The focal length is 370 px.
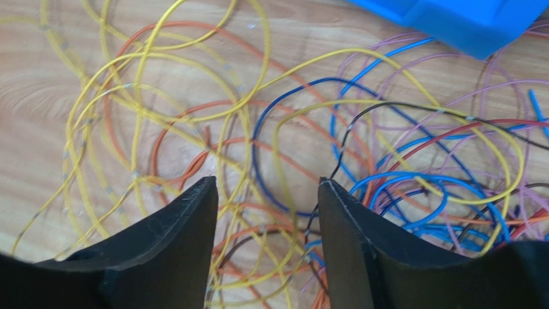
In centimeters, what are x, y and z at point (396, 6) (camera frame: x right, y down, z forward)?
(5.8, -7.1, 17.3)

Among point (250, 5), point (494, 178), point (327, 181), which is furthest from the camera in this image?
point (250, 5)

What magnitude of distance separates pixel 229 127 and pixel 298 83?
0.048m

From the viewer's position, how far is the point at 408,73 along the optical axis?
7.92 inches

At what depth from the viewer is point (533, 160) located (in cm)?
19.4

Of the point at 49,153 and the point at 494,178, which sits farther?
the point at 49,153

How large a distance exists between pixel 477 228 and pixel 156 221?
0.168 m

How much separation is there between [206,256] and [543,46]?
0.207 metres

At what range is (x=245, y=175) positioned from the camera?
0.209m

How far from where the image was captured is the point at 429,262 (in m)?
0.067

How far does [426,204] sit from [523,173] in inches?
2.07

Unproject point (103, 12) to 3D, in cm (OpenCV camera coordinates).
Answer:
(-10.7, -8.9, 22.4)

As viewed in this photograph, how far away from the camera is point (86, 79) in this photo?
0.730ft

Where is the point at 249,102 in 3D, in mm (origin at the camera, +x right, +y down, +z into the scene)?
(-15, -30, 212)

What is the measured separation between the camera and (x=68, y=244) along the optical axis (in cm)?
21.8

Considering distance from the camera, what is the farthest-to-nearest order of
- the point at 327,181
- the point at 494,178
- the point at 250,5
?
the point at 250,5
the point at 494,178
the point at 327,181

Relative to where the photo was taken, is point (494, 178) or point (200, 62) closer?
point (494, 178)

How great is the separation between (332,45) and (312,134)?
0.172ft

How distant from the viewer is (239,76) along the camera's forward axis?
21.3 centimetres

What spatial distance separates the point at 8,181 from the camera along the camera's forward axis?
22.4cm

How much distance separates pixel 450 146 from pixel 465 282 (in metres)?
0.172

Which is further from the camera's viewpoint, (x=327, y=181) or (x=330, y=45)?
(x=330, y=45)

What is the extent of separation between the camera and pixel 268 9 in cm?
21.4
